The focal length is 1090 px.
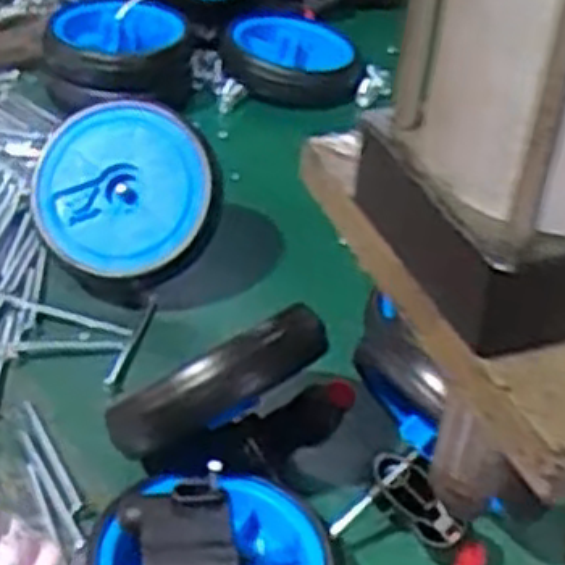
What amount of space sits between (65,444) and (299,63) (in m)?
0.51

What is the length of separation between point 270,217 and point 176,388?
1.058 ft

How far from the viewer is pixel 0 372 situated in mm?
699

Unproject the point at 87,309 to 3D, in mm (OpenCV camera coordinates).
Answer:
(-138, 19, 763)

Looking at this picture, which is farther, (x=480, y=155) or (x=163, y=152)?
(x=163, y=152)

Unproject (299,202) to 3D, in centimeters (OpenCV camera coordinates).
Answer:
(1.4, -6.7, 91.0)

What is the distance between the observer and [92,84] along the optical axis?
3.137 feet

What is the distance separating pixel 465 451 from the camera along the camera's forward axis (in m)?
0.33

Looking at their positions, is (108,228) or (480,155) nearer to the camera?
(480,155)

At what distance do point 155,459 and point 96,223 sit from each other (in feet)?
0.68

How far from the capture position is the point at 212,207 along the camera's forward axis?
0.76 m

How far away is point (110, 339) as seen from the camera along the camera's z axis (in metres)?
0.73

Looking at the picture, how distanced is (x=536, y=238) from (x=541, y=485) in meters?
0.06

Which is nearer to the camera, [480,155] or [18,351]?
[480,155]

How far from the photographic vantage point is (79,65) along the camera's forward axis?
0.95 m

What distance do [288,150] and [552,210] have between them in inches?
29.10

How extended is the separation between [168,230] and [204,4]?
0.42 m

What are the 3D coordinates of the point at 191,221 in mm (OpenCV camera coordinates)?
(-63, -42, 743)

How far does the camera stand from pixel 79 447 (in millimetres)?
656

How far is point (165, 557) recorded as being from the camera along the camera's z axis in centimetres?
51.6

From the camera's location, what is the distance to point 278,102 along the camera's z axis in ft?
3.31
